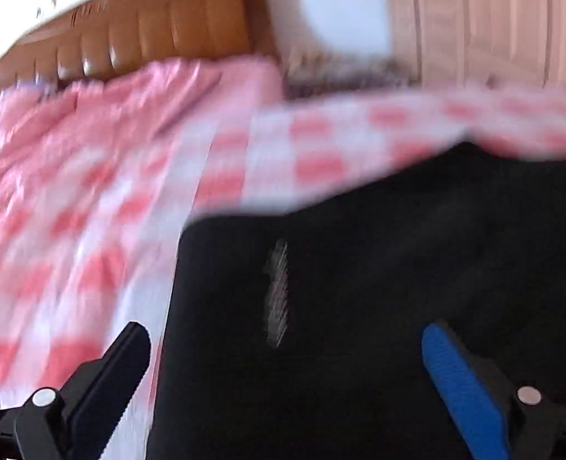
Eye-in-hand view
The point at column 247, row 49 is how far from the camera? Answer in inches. 56.8
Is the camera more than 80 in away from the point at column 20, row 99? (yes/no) No.
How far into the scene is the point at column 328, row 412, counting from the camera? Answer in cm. 16.7
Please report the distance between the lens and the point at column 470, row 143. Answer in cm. 29.4
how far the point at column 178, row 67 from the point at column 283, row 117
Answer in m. 0.978
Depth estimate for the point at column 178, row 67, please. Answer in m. 1.231
